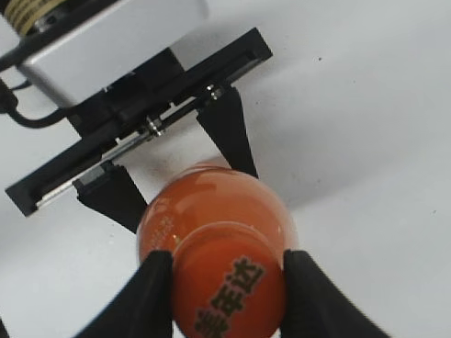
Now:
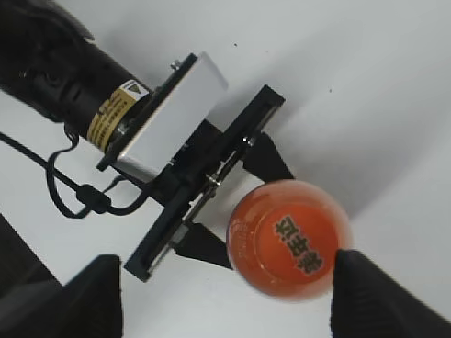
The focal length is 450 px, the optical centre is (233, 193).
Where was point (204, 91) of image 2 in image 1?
[175, 12]
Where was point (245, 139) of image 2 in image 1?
[210, 88]
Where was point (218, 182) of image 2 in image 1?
[159, 131]
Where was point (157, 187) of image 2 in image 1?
[78, 112]
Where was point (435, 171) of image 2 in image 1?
[396, 187]
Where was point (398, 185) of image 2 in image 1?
[353, 190]
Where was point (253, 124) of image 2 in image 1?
[224, 72]
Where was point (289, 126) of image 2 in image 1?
[264, 84]
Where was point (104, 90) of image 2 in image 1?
out of view
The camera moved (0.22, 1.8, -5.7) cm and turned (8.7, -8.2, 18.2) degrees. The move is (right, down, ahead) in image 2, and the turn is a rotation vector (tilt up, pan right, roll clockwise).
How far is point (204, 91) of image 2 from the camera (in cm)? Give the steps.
Match in image 1: (175, 12)
Lens distortion: small
Without the rotation = (175, 12) rotated by (-8.7, 8.2, -18.2) degrees = (200, 104)
Parallax in y = 104 − 91 = 13 px
Pixels from centre = 104 − 193 = -89 px
Depth = (focal length × move down − pixels from centre × move ahead) / parallax = (450 × 1.8 − (-89) × (-5.7)) / 13 = (810 − 507.3) / 13 = 302.7 / 13 = 23.3 cm
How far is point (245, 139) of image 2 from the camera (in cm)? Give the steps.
Match in image 1: (210, 88)
Lens distortion: small
Without the rotation = (210, 88) rotated by (-8.7, 8.2, -18.2) degrees = (253, 159)
Parallax in y = 159 − 139 = 20 px
Pixels from centre = 159 − 193 = -34 px
Depth = (focal length × move down − pixels from centre × move ahead) / parallax = (450 × 1.8 − (-34) × (-5.7)) / 20 = (810 − 193.8) / 20 = 616.2 / 20 = 30.8 cm
